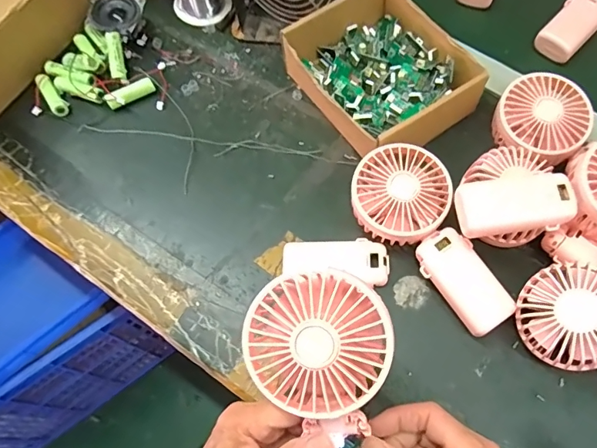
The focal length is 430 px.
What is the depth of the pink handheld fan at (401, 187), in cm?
39.9
